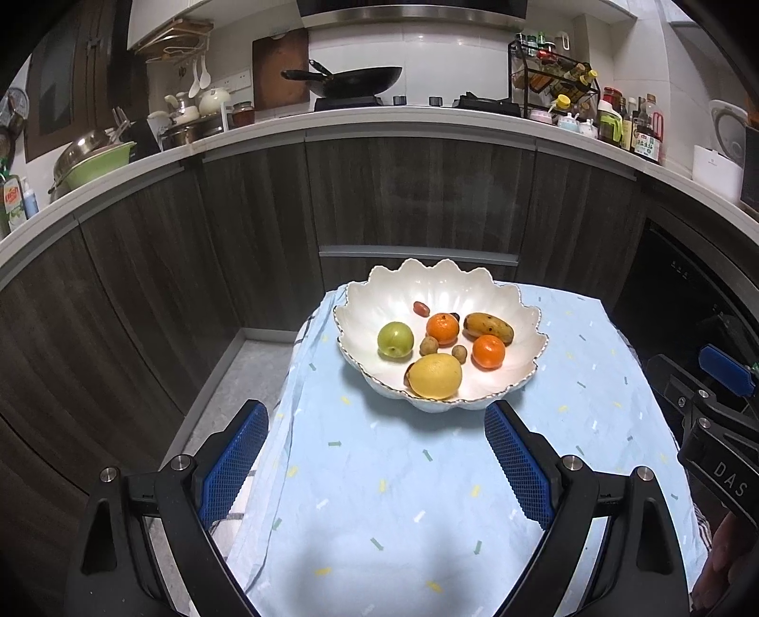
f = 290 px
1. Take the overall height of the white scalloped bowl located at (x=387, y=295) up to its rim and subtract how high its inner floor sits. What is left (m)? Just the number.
0.061
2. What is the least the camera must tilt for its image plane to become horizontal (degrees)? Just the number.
53
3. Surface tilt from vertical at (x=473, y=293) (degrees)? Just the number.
38
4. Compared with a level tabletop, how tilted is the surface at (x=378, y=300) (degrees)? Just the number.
52
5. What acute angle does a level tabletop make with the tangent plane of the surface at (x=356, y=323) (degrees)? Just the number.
54
